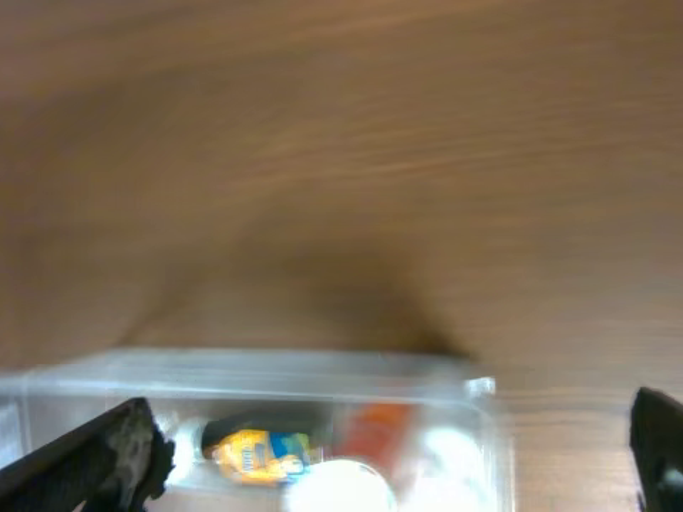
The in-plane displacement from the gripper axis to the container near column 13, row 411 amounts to 30.8 centimetres to the left and 21.2 centimetres down.
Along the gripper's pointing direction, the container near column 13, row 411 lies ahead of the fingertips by 22.4 centimetres.
